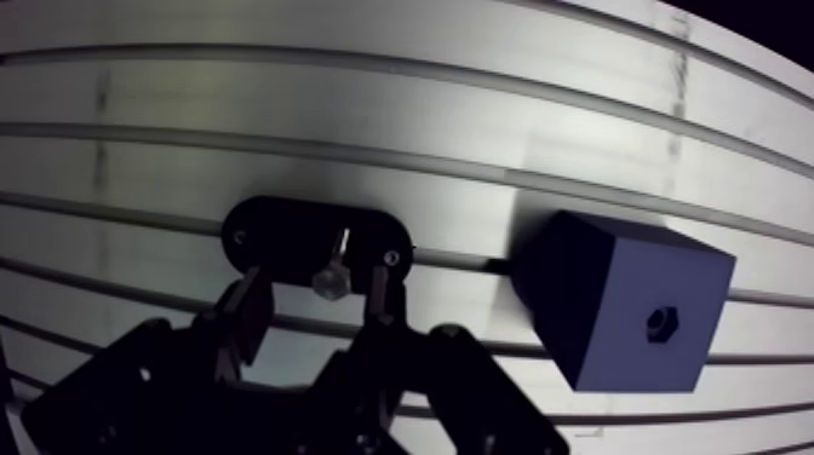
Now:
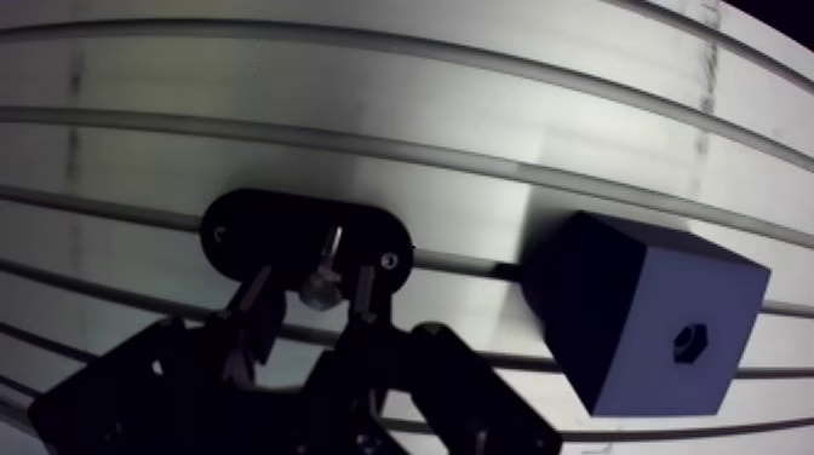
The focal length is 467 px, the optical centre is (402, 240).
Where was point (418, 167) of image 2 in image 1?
[416, 174]
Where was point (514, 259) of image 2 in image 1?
[503, 255]
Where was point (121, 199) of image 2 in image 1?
[147, 207]
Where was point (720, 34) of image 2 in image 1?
[689, 44]
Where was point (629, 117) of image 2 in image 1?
[605, 125]
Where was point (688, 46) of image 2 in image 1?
[659, 57]
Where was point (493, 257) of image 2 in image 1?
[485, 253]
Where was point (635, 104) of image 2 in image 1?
[611, 112]
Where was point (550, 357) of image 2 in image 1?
[540, 344]
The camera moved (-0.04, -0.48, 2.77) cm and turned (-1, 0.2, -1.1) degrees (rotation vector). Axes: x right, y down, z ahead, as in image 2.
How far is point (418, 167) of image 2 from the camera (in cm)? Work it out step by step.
Match in image 1: (416, 174)
Lens distortion: small
With the camera's turn undone = (416, 174) rotated by (1, -0.2, 1.1) degrees = (416, 166)
Shift in x = 416 − 418 = -2 px, too small to triangulate
Depth by eye ≈ 21.6 cm
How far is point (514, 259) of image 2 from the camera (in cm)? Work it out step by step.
Match in image 1: (503, 255)
Lens distortion: small
With the camera's turn undone = (503, 255) rotated by (1, -0.2, 1.1) degrees = (501, 249)
Shift in x = 501 − 514 = -13 px
Pixels from centre = 501 − 402 = 99 px
Depth = (focal length × move right − pixels from centre × move ahead) ÷ shift = (467 × (-0.04) − 99 × 2.77) ÷ (-13) = (-18.68 − 274.23) ÷ (-13) = -292.91 ÷ (-13) = 22.5 cm
